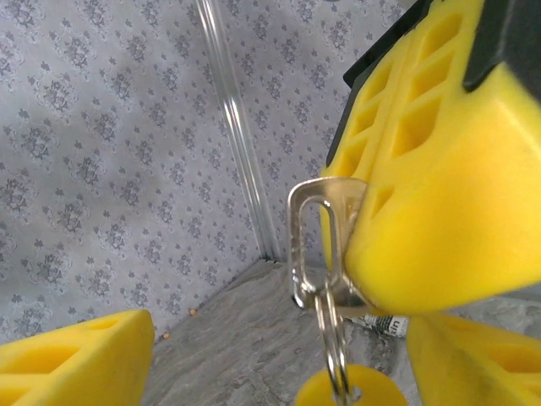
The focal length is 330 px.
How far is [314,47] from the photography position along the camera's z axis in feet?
2.180

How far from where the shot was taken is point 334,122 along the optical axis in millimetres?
701

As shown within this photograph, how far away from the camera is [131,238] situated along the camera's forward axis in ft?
2.127

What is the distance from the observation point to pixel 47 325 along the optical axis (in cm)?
53.7

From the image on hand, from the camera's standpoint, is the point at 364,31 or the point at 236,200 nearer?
the point at 364,31

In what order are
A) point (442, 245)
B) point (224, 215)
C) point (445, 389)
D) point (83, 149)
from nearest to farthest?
point (442, 245), point (445, 389), point (83, 149), point (224, 215)

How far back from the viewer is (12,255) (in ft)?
1.641

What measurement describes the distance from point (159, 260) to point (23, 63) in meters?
0.412

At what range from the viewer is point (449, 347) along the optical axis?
0.232 ft

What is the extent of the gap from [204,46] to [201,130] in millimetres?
199

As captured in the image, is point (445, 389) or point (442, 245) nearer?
point (442, 245)

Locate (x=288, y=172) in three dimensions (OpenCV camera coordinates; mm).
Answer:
(35, -76, 823)

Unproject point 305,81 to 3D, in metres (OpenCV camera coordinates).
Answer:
(0.066, -0.259, 0.703)

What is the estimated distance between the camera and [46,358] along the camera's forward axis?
0.234 feet

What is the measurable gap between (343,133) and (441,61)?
0.031 metres

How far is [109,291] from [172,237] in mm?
163

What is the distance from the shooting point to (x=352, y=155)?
8.0 centimetres
